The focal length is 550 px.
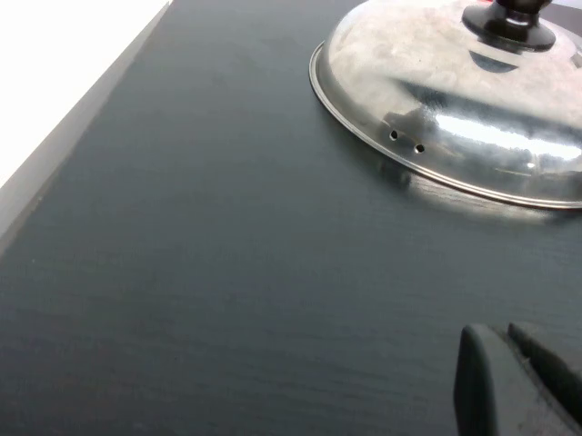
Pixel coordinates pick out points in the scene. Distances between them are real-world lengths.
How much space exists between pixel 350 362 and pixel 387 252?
2.81 inches

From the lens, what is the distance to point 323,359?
8.65 inches

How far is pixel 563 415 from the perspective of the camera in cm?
7.7

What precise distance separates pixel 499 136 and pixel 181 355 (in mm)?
220

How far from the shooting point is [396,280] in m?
0.26

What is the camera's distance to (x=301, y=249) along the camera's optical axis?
263mm

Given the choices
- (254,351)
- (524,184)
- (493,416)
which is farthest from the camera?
(524,184)

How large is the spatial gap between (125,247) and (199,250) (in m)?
0.03

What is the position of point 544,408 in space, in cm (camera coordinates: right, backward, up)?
(3.6, -7.8, -2.6)

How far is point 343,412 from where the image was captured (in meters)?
0.20

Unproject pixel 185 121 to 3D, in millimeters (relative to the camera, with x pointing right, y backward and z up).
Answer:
(-61, -326, 62)

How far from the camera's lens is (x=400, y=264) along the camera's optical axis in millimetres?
268

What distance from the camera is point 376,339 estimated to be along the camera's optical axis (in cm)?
23.2

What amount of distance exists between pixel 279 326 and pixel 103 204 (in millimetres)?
105

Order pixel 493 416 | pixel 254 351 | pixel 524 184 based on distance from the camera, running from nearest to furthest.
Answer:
pixel 493 416 → pixel 254 351 → pixel 524 184

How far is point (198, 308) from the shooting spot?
0.746 feet

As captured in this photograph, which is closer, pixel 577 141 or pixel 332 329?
pixel 332 329

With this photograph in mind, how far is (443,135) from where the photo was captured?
0.32 meters

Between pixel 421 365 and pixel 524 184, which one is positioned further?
pixel 524 184

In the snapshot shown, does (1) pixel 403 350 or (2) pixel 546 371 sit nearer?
(2) pixel 546 371

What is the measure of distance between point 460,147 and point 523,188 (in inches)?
1.68

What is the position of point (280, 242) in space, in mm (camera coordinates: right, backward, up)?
(-3, -264, -9)

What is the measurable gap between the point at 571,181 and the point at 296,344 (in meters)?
0.20
